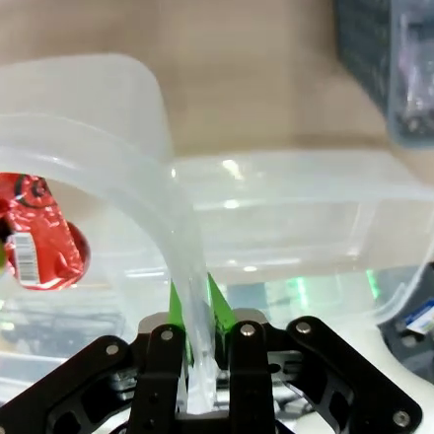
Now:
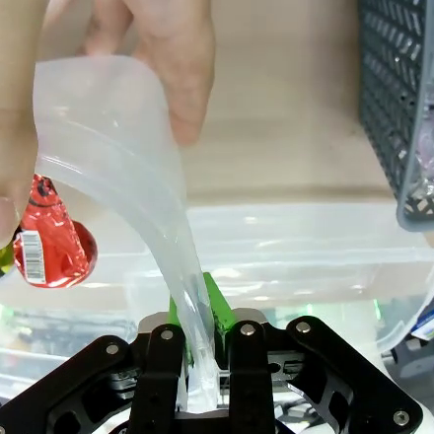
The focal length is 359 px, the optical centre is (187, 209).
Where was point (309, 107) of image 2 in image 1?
[286, 44]
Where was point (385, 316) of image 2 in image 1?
[382, 284]
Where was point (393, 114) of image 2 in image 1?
[371, 29]
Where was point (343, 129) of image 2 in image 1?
[324, 69]
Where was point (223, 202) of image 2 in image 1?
[203, 155]
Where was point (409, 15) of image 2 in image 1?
out of view
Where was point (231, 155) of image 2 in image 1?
[209, 99]
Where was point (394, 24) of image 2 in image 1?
out of view
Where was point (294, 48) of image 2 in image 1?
out of view
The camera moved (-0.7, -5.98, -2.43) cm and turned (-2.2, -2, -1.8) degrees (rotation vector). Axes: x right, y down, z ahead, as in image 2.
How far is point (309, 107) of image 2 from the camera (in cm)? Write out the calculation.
In image 1: (286, 44)
Lens distortion: too large to triangulate
Estimated depth ≈ 29.5 cm
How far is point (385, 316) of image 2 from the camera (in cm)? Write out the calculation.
In image 1: (382, 284)
Lens distortion: too large to triangulate
Estimated depth ≈ 41.5 cm
